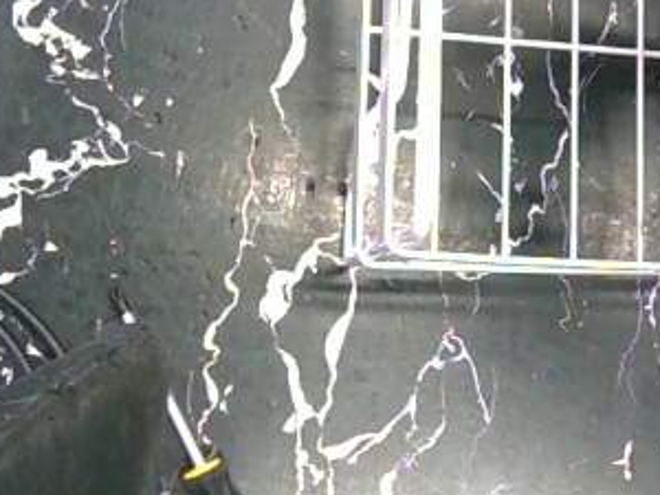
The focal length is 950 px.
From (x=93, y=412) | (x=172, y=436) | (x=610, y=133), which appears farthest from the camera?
(x=610, y=133)

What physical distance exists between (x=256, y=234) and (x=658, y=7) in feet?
0.659

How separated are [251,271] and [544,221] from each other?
0.121 metres

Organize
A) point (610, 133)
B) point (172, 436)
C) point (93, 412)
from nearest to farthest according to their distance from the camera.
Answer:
point (93, 412)
point (172, 436)
point (610, 133)

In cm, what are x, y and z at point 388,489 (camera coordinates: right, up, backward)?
(2.4, -9.5, -37.6)

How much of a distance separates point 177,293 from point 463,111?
0.443 feet

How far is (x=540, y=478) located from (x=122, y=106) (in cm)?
22.1

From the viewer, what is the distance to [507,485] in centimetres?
38.2

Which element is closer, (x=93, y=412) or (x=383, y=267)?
(x=93, y=412)

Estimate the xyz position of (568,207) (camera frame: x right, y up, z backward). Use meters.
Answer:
(0.101, 0.017, -0.392)

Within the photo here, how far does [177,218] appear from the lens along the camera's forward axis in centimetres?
37.4

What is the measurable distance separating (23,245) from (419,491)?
17.7cm

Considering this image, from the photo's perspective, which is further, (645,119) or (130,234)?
(645,119)

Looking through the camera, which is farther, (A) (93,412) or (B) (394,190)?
(B) (394,190)

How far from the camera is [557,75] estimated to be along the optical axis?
39.5cm

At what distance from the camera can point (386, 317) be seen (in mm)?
381

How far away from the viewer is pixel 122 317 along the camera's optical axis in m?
0.366

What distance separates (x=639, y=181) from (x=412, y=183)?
10.0 centimetres

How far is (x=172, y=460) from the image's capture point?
36.8 cm

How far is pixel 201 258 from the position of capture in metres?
0.374

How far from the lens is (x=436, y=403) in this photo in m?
0.381

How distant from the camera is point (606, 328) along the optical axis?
39.2cm

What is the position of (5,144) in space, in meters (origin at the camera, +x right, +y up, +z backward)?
(-0.118, 0.038, -0.368)
